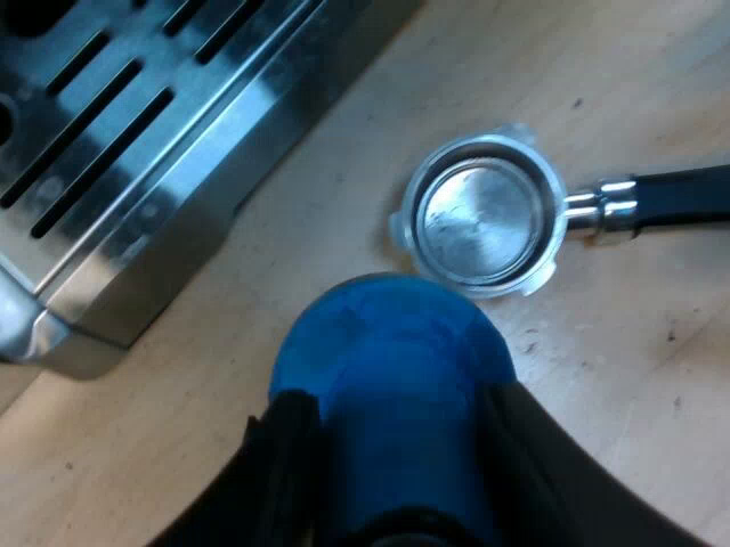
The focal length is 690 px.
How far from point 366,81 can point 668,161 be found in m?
0.133

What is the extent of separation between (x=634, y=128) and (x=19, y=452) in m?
0.287

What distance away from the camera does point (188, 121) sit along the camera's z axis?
0.238 metres

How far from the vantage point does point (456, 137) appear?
11.68 inches

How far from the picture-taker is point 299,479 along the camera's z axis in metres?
0.103

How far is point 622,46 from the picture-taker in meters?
0.301

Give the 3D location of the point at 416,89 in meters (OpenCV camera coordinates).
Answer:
(0.018, -0.087, 0.299)

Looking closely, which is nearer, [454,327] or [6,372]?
[454,327]

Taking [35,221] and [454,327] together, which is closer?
[454,327]

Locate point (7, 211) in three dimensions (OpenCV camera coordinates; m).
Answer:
(-0.123, -0.027, 0.233)

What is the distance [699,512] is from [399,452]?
0.235 m

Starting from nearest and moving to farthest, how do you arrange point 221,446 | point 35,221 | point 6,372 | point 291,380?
point 291,380 → point 35,221 → point 6,372 → point 221,446

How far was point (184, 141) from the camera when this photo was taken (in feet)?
0.779

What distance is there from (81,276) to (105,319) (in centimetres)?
2.0

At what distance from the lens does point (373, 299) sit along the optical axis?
0.426ft

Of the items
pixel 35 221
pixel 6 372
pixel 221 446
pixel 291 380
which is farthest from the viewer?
pixel 221 446

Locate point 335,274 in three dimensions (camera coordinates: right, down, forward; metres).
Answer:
(-0.016, -0.007, 0.289)

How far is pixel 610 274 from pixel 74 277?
0.206m

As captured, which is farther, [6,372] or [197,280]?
[197,280]

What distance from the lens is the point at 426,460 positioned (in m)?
0.089

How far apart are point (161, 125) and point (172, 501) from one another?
0.147 metres

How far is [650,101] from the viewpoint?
11.74 inches

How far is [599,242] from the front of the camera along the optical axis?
0.280m
